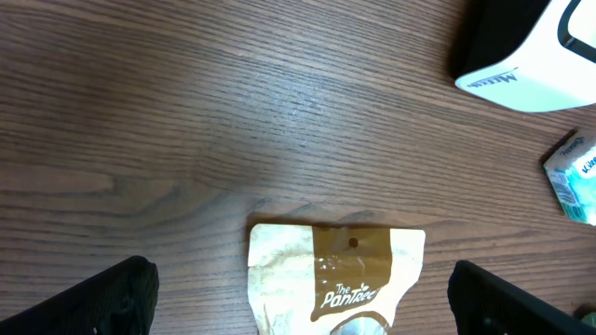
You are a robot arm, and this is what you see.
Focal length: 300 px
Which way should the wrist camera pan, right or left, to push the white barcode scanner out of the image soonest?
Answer:
left
Would the centre of the photo get closer to the white barcode scanner if the white barcode scanner were nudged slightly rightward?
Answer:
no
